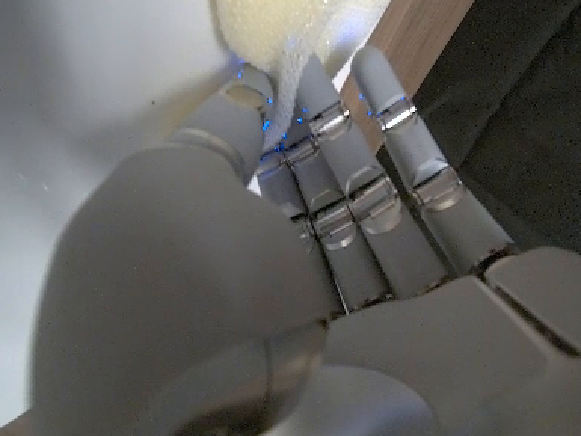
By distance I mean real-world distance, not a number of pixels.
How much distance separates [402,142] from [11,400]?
0.218m

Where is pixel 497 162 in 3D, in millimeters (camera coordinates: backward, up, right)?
(-389, 63, 256)

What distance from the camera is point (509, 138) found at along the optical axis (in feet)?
1.205

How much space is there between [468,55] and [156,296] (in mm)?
419

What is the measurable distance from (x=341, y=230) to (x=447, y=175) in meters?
0.039

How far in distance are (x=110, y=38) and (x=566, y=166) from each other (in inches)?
16.86

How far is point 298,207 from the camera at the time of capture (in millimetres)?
129

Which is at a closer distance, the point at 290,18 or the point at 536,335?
the point at 536,335

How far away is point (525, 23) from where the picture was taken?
309 mm

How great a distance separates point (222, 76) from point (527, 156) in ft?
1.247

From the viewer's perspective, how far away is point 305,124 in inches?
5.18

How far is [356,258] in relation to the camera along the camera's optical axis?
0.114 metres

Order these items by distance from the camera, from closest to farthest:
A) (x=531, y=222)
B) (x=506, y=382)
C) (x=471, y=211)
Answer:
(x=506, y=382) → (x=471, y=211) → (x=531, y=222)

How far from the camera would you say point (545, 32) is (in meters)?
0.302

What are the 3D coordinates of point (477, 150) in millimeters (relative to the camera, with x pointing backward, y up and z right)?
(-400, 79, 237)

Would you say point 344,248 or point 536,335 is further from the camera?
point 344,248

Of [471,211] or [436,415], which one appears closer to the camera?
[436,415]

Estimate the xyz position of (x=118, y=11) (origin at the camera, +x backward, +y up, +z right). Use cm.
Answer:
(-9.0, 4.8, -4.3)

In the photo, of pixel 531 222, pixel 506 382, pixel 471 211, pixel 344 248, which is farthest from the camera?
pixel 531 222

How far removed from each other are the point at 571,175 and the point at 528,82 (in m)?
0.107

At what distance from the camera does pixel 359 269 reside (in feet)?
0.365

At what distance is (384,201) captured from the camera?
113 millimetres

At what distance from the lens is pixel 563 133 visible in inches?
12.89
